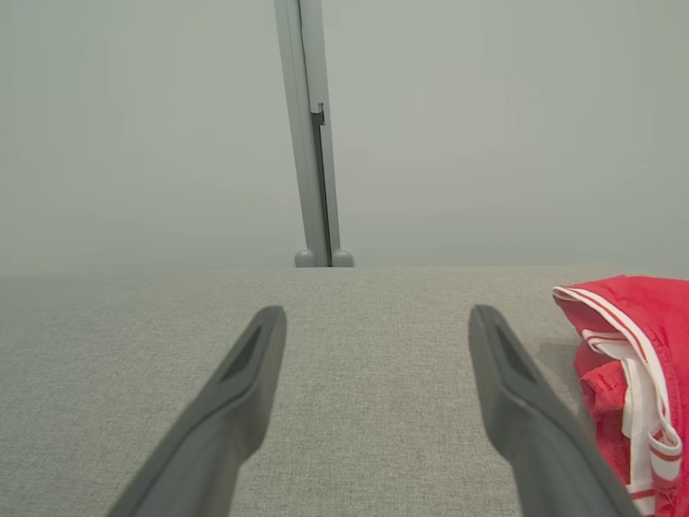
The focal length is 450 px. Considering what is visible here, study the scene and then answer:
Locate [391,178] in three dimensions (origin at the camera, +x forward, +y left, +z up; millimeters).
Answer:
(802, -80, 141)

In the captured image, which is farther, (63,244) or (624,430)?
(63,244)

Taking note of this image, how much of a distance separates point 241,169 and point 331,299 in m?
0.455

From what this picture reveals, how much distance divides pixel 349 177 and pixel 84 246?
56.2 centimetres

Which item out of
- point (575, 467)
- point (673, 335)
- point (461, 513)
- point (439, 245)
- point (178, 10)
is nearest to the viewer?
point (575, 467)

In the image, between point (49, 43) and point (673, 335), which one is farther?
point (49, 43)

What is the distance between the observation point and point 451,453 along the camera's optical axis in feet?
0.910

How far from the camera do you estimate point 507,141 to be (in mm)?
748

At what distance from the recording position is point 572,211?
30.93 inches

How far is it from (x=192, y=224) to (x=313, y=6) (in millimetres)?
443

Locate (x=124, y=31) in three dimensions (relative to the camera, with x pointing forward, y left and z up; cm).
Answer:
(74.7, 35.0, 36.1)

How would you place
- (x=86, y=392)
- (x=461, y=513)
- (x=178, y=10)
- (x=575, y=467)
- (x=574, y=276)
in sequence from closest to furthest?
1. (x=575, y=467)
2. (x=461, y=513)
3. (x=86, y=392)
4. (x=574, y=276)
5. (x=178, y=10)

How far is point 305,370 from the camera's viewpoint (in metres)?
0.355

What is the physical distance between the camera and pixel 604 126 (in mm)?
717

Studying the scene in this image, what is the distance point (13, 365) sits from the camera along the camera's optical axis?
15.37 inches

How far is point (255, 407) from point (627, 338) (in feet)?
0.867

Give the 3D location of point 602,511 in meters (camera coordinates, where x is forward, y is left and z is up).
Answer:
(0.058, -0.035, -0.034)

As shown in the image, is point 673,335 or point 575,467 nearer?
point 575,467

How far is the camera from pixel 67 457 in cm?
29.7

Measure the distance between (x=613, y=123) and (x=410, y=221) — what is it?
14.39 inches

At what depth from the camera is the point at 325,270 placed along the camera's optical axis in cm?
53.2

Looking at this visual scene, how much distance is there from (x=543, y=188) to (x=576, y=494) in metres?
0.793

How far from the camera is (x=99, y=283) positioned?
540 mm
